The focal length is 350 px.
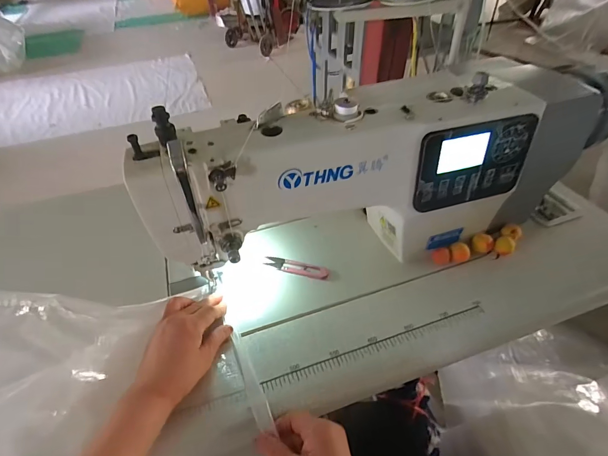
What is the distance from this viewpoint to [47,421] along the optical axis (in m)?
0.331

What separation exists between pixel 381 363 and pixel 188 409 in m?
0.224

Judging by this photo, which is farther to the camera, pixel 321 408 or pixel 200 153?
pixel 321 408

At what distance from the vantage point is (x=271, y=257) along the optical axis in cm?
53.1

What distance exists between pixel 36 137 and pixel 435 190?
100.27 inches

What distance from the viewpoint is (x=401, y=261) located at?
0.514 meters

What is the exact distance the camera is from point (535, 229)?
0.559 meters

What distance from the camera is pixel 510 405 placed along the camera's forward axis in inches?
25.89

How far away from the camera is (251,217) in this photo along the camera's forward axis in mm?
384

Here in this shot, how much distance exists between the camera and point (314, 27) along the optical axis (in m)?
1.764

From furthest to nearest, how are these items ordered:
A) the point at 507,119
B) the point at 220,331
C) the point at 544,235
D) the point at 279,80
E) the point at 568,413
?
1. the point at 279,80
2. the point at 568,413
3. the point at 544,235
4. the point at 220,331
5. the point at 507,119

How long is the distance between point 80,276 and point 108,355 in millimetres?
219

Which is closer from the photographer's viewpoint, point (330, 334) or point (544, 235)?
point (330, 334)

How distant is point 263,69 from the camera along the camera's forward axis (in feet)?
8.779

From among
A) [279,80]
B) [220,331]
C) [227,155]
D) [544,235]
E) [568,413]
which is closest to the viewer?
[227,155]

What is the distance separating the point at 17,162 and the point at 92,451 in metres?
2.438

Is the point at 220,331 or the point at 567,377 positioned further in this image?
the point at 567,377

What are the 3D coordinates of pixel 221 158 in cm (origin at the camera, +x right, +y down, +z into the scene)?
(-8.0, -6.7, 33.1)

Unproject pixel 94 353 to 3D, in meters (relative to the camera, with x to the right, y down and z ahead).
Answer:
(-0.229, 0.137, 0.371)

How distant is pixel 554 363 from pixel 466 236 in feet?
1.914

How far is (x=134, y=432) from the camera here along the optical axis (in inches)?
12.07

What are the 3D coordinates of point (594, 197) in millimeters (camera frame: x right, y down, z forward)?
(1180, -123, 1443)

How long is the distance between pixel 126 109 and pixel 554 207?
255.5 centimetres
